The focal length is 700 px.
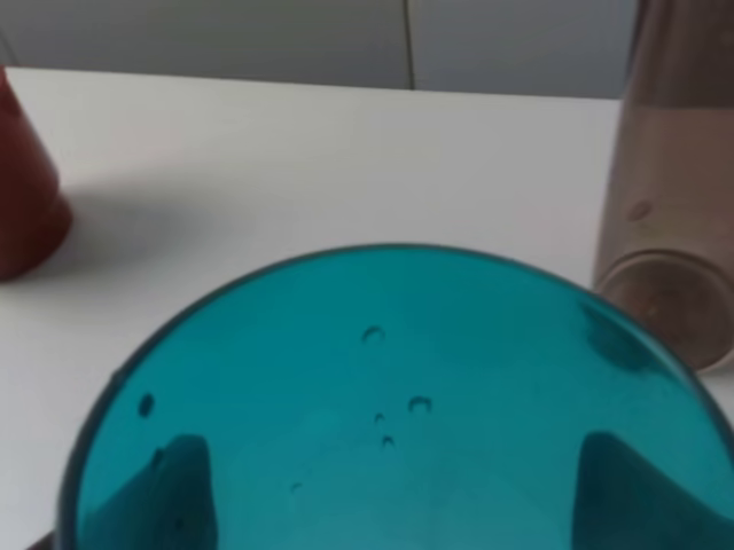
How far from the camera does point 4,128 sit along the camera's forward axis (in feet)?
1.071

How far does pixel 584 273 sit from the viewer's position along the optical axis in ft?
1.130

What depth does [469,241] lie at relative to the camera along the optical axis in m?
0.371

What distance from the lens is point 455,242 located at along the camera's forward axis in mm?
372
